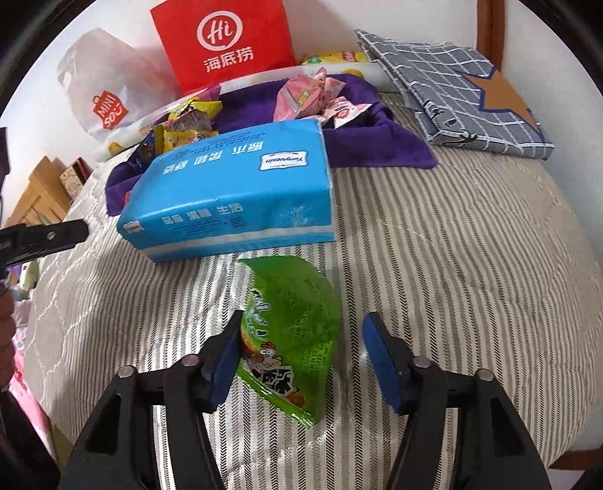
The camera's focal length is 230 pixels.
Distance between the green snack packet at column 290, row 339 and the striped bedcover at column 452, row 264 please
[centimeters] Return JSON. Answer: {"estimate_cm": 12.2}
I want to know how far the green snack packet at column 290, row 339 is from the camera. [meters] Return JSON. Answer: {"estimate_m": 0.095}
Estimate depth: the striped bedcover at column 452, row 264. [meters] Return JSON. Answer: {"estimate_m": 0.140}
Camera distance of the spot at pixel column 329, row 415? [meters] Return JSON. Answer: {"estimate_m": 0.105}
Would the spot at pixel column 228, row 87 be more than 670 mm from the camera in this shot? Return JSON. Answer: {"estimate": false}
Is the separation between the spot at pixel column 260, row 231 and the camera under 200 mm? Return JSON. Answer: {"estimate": true}
